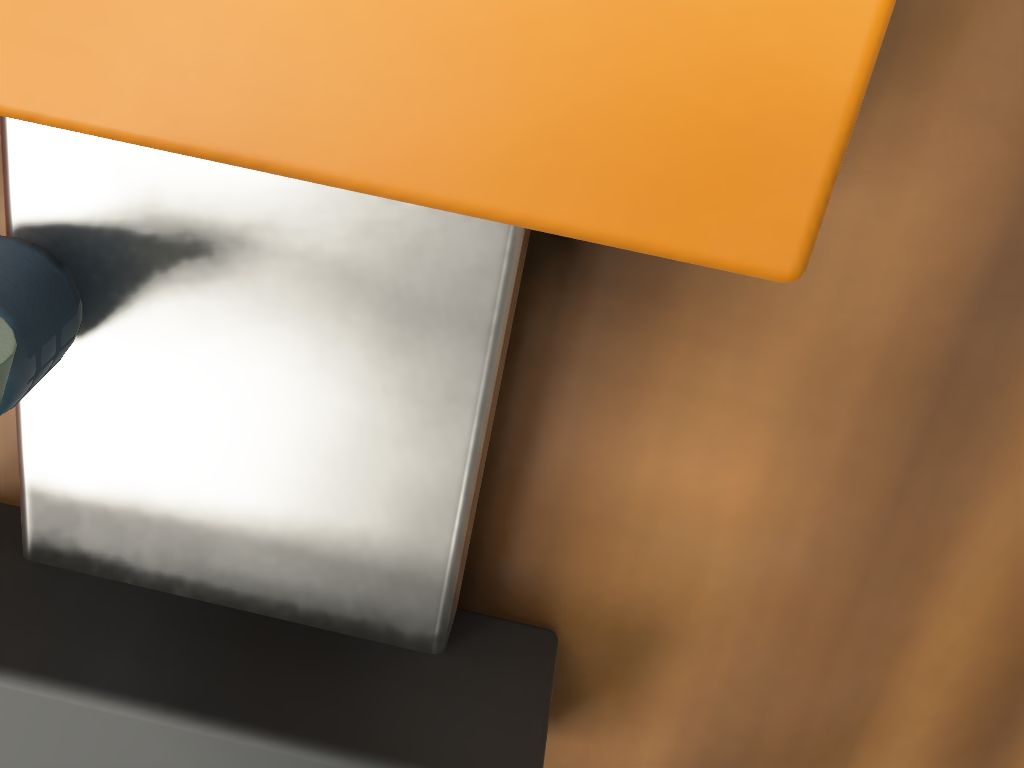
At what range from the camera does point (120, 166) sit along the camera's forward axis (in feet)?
0.37

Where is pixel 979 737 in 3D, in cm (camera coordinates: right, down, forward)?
(7.4, 5.6, 14.7)

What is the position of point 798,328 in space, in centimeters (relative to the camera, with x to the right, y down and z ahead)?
(3.8, -0.7, 12.4)

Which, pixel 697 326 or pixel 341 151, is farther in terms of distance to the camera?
pixel 697 326

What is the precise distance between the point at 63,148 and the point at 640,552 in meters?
0.10

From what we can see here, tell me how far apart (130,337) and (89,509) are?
29mm

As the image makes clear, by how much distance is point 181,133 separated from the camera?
84mm

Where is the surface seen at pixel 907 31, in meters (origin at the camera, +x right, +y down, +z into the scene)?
(0.046, -0.041, 0.108)

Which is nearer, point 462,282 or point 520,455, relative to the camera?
point 462,282

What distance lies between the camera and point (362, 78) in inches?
3.14

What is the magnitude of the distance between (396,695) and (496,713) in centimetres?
1.4

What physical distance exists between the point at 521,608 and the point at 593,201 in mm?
85

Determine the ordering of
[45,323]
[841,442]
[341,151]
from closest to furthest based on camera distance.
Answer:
[341,151] < [45,323] < [841,442]

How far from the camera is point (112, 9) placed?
3.15 inches

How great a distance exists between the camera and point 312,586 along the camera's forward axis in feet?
0.45

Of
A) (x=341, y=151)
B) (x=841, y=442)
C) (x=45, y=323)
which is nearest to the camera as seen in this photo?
(x=341, y=151)

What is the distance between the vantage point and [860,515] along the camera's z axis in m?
0.13

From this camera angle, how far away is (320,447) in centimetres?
12.6

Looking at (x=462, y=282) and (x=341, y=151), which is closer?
(x=341, y=151)

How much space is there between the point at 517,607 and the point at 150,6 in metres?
0.10

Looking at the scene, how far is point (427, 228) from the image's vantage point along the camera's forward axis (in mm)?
111

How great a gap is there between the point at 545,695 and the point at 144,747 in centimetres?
5.5

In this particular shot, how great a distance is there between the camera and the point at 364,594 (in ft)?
0.44
